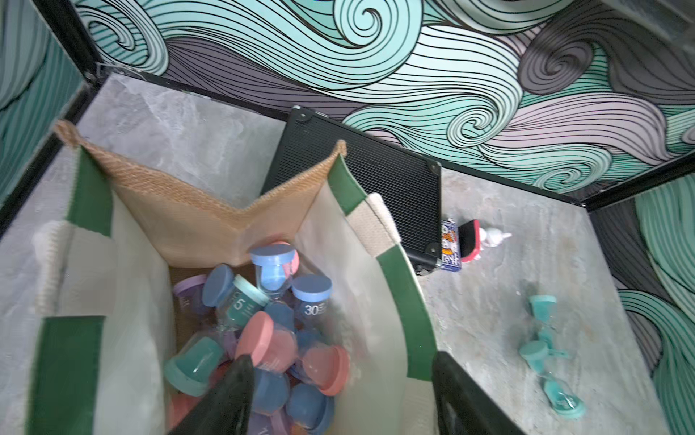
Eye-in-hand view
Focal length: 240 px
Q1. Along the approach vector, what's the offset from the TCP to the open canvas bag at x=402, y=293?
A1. 0.076m ahead.

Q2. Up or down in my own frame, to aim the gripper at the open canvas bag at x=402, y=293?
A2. It's down in the gripper's frame.

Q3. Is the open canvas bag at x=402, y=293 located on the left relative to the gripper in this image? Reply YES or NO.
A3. NO

